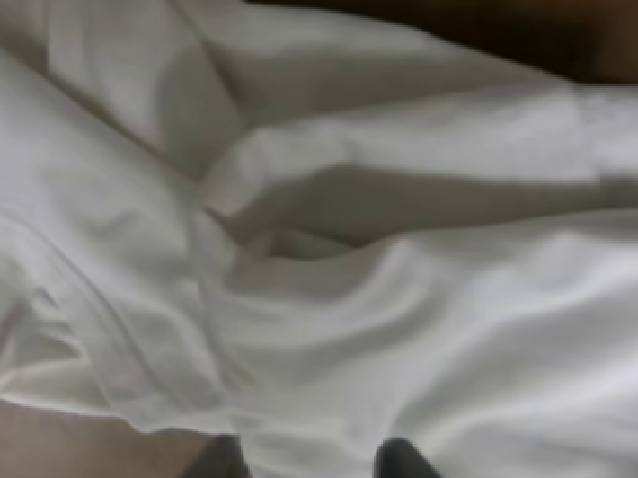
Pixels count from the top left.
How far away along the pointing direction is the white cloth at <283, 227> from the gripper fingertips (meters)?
0.096
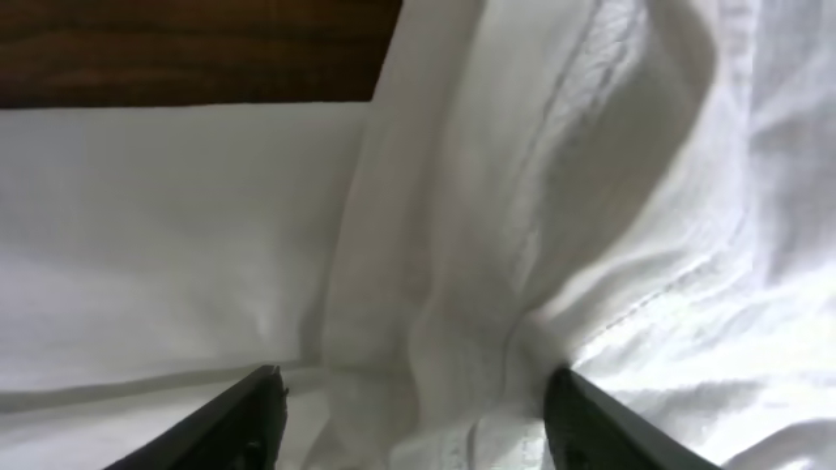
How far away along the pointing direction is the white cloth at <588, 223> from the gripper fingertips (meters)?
0.008
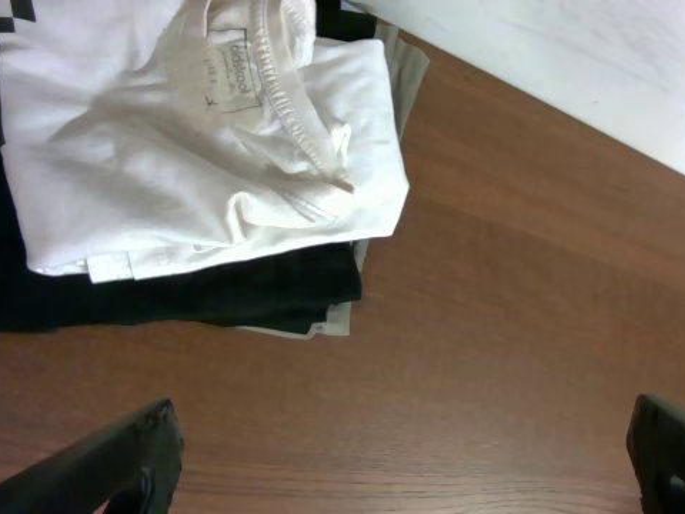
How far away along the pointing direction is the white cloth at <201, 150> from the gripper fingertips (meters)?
0.185
